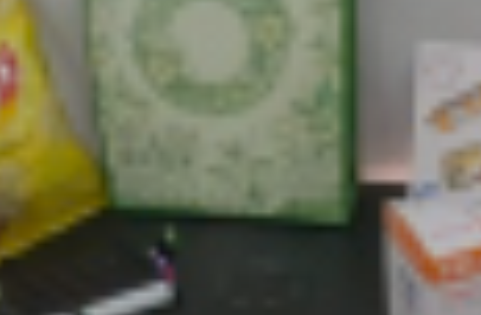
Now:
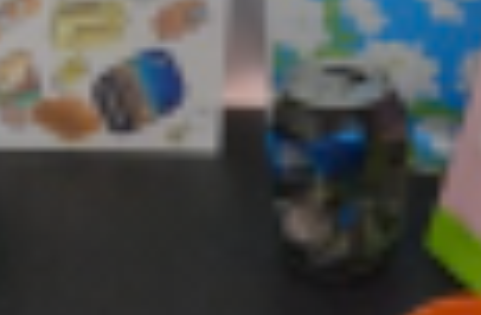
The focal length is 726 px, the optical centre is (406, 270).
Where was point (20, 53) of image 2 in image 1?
[480, 146]
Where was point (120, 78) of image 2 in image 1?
out of view
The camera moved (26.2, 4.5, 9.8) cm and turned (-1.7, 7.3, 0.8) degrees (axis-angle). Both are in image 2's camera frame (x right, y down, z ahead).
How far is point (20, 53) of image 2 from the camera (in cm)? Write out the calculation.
In image 1: (480, 146)
Lens distortion: too large to triangulate
Depth ≈ 45.4 cm
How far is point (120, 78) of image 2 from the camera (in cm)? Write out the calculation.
In image 1: out of view, so can't triangulate
Depth ≈ 46.4 cm
